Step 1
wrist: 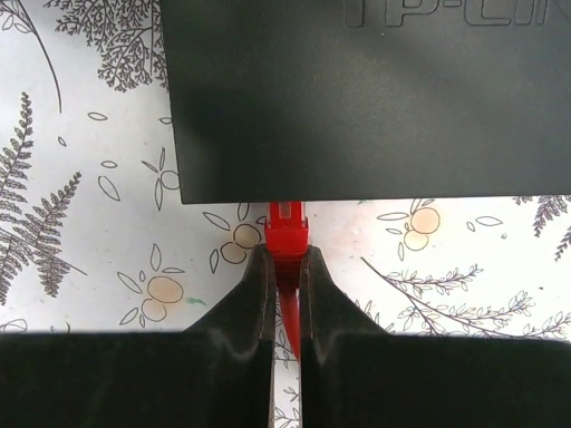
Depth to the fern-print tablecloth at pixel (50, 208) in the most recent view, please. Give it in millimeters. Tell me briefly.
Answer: About 148 millimetres.
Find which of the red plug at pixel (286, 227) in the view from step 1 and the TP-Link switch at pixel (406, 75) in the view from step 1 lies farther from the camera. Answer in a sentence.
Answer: I think the red plug.
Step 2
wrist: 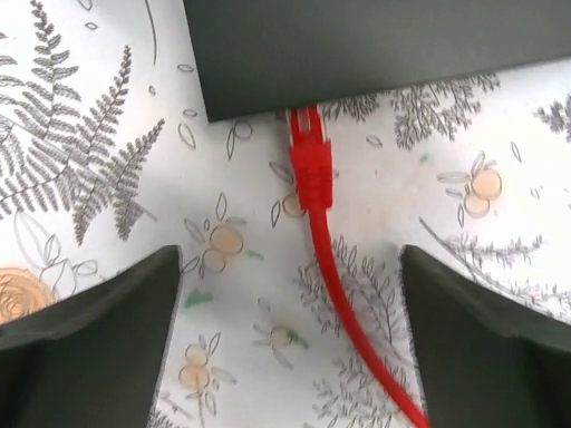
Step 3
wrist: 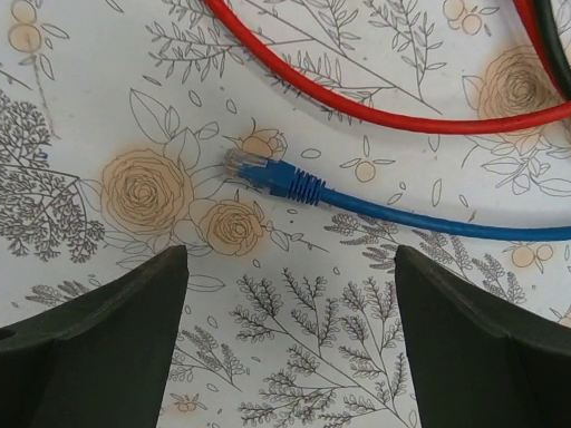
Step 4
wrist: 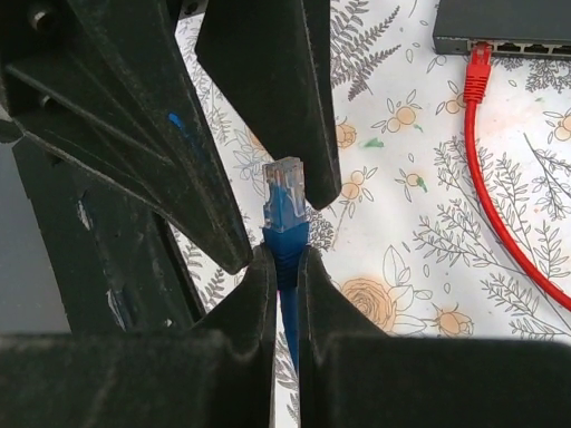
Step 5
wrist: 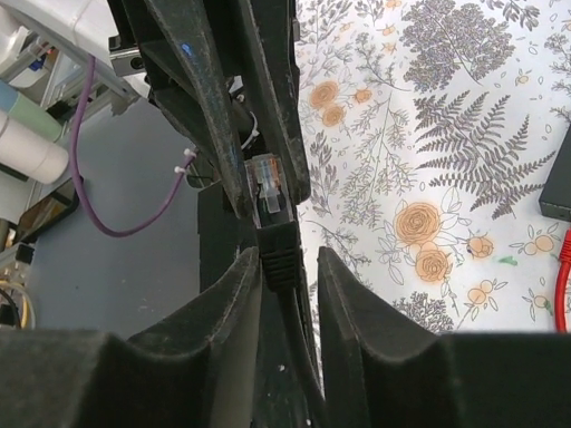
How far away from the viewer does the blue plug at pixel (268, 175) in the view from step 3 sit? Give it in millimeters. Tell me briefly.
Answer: Roughly 185 millimetres.
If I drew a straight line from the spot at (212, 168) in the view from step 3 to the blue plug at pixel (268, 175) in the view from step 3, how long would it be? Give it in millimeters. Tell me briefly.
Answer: Close to 26 millimetres.
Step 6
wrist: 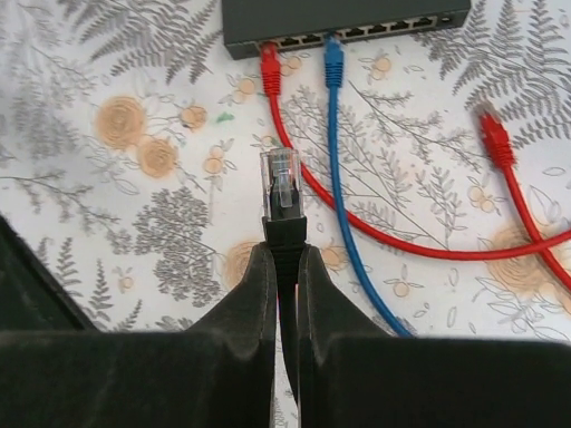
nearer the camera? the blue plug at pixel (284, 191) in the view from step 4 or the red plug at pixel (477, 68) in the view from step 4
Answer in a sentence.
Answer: That's the blue plug.
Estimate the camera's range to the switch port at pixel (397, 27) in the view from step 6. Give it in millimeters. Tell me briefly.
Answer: 279 millimetres or so.
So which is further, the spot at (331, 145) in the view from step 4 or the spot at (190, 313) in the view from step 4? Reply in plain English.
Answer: The spot at (190, 313) in the view from step 4, I'd say.
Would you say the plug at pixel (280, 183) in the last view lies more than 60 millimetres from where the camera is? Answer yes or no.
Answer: yes
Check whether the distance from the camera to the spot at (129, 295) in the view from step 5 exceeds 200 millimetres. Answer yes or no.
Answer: yes
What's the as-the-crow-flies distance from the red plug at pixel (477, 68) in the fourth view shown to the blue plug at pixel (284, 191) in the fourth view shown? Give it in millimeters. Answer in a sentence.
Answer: That's roughly 182 millimetres.
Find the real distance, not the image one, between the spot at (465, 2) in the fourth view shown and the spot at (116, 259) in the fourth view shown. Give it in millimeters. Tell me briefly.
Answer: Looks like 322 millimetres.
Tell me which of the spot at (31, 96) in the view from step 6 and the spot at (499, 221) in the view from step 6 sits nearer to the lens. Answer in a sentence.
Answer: The spot at (499, 221) in the view from step 6 is nearer.
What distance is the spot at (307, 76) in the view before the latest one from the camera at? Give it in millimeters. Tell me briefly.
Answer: Looks like 548 millimetres.
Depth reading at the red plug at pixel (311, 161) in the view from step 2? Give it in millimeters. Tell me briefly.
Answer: 138 millimetres from the camera.
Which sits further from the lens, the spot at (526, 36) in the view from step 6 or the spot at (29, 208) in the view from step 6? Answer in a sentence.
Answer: It's the spot at (29, 208) in the view from step 6.
